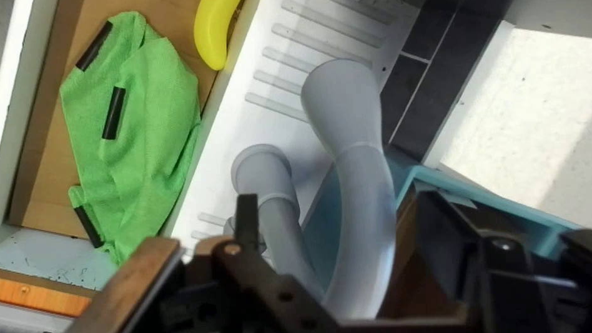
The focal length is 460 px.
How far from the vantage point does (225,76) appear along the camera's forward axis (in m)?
0.378

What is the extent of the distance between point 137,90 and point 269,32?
13.7cm

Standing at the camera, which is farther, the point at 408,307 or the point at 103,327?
the point at 408,307

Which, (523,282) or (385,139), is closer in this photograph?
(523,282)

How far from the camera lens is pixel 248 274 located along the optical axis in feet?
0.349

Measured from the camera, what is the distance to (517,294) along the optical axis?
0.325 ft

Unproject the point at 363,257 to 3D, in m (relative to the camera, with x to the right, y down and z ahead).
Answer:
(0.023, 0.032, 0.161)

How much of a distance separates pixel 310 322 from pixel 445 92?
0.234 meters

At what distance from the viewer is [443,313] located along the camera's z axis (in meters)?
0.263

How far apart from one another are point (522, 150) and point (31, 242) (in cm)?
113.9

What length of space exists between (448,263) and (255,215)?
0.200ft

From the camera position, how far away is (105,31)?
39.3 centimetres

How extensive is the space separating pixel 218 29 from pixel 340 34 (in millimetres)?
118

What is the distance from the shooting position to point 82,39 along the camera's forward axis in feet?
1.301

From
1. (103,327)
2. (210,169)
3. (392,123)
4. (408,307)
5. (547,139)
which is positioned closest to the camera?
(103,327)

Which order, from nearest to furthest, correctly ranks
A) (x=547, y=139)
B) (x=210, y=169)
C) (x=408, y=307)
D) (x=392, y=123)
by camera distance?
(x=408, y=307)
(x=392, y=123)
(x=210, y=169)
(x=547, y=139)

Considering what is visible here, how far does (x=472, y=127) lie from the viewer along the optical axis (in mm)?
1150

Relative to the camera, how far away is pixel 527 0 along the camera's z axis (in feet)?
0.647

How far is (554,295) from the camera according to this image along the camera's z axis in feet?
0.390

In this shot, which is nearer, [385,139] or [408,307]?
[408,307]

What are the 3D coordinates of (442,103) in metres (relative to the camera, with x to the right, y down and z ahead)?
(0.090, -0.039, 0.289)

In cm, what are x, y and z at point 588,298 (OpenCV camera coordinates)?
(7.1, 3.2, 11.7)

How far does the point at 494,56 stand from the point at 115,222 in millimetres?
371
